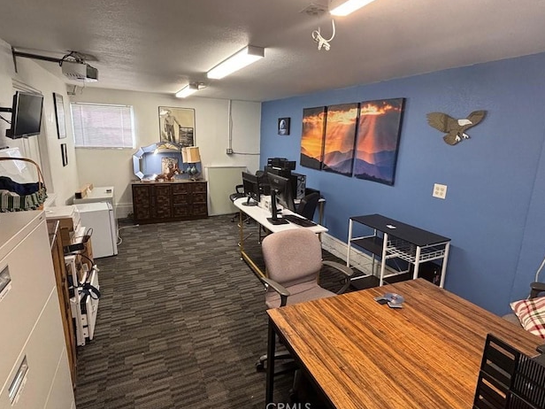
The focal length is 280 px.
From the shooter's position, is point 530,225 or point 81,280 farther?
point 81,280

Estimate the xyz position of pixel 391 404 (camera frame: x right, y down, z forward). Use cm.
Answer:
(44, 73, 104)

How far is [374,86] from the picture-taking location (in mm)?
3522

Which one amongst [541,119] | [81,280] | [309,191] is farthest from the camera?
[309,191]

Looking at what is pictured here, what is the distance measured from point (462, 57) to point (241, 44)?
5.85 ft

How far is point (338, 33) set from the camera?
186 cm

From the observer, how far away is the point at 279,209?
361cm

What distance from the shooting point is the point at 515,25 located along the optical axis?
161 cm

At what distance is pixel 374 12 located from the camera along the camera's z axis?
1.54m

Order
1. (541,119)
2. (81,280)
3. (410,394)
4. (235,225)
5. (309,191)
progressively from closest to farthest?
1. (410,394)
2. (541,119)
3. (81,280)
4. (309,191)
5. (235,225)

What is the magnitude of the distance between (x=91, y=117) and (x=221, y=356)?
16.0 ft

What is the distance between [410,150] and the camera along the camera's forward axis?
3137mm

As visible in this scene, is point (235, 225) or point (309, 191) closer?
point (309, 191)

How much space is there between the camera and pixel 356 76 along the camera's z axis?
321 cm

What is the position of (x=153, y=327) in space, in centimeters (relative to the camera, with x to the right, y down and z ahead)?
(-109, 112, 262)

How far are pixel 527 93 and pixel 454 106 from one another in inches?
22.4

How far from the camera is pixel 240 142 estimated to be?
20.9 feet

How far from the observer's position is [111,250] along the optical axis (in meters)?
4.01

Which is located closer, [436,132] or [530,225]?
[530,225]

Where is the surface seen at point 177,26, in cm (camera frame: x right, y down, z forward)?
(-62, -116, 186)

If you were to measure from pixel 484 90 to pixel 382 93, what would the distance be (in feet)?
3.80

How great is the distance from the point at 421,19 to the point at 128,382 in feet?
9.81

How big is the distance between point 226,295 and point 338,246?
1.93 m
